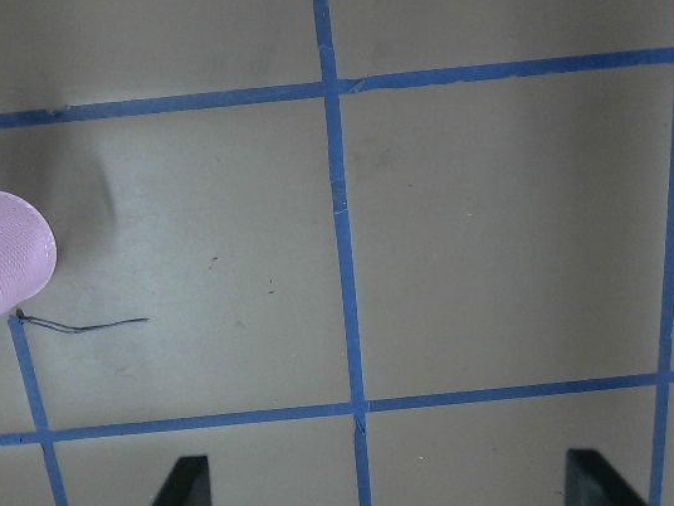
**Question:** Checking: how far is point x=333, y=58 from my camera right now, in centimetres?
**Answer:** It's about 38.7 cm away.

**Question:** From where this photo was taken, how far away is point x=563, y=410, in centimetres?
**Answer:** 45.8 cm or so.

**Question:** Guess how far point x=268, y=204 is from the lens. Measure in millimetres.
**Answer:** Maybe 411 mm.

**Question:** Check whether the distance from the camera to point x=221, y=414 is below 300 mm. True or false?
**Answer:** false

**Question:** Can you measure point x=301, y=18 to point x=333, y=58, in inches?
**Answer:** Straight line: 1.3 in.

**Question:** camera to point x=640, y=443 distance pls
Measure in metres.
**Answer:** It's about 0.467 m away.

